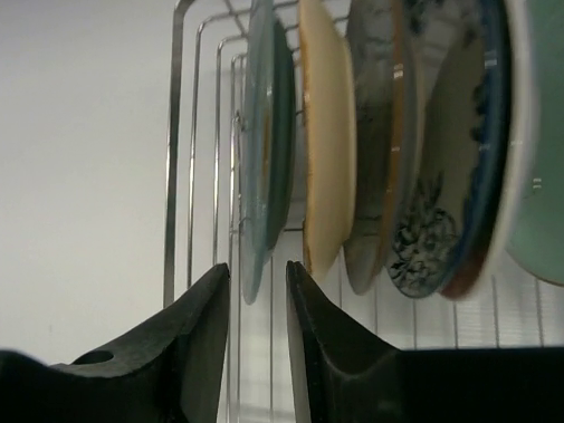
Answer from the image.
So how far is the spot at pixel (127, 143) from the teal plate at (268, 113)? Give it in centimeters. Answer: 30.4 centimetres
From where this photo was taken, how far away is the teal plate at (268, 113)? Give it in centimeters. Answer: 22.1 centimetres
Depth estimate for the spot at pixel (536, 210), please. Give it in centimeters. Answer: 28.5 centimetres
Which has the lower depth value, the spot at pixel (315, 357) or the spot at pixel (105, 263)? Answer: the spot at pixel (315, 357)
Check the photo: how much farther is the spot at pixel (127, 143) than the spot at pixel (508, 298)? Give it in centimeters. Answer: 12.6 centimetres
Which is the far one, the spot at pixel (130, 22) or the spot at pixel (345, 181)? Answer: the spot at pixel (130, 22)
